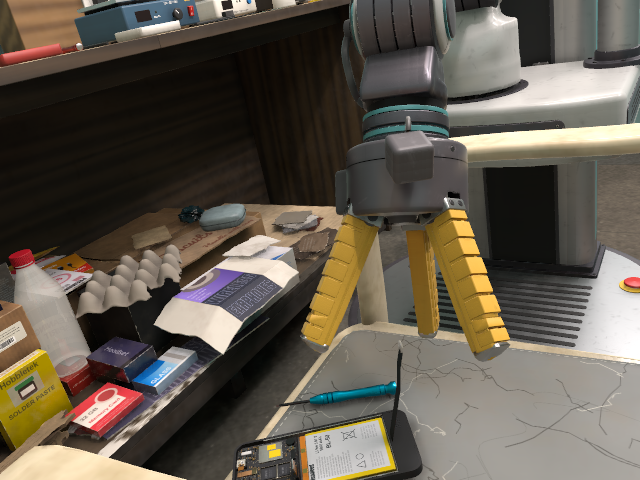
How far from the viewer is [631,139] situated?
0.469m

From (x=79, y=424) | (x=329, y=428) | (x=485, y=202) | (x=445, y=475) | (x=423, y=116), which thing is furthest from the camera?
(x=485, y=202)

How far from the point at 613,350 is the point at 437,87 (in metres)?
0.621

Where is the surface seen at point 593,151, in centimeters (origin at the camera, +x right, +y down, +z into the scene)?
(24.3, -7.9, 48.8)

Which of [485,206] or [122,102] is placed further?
[122,102]

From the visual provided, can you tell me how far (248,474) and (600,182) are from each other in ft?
6.333

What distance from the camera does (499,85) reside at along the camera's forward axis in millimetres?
742

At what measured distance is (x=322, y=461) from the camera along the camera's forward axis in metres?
0.483

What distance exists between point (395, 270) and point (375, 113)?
2.668ft

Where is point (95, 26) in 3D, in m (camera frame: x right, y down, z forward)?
(-0.490, -0.466, 1.201)

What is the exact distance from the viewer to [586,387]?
1.685 feet

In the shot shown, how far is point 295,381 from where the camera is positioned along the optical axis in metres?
1.298

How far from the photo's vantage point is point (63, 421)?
0.929 metres

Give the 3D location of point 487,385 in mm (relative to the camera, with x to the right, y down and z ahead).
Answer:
(165, 143, 542)

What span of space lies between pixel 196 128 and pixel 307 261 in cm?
74.6

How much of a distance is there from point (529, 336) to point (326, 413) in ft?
1.537

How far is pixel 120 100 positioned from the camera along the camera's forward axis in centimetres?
162.2

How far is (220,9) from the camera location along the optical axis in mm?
1422

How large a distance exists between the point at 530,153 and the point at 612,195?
5.270ft

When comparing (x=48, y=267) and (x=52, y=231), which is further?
(x=52, y=231)

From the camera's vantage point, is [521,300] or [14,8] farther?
[14,8]

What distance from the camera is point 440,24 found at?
0.381 meters

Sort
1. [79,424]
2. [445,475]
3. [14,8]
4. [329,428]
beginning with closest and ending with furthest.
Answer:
[445,475] < [329,428] < [79,424] < [14,8]
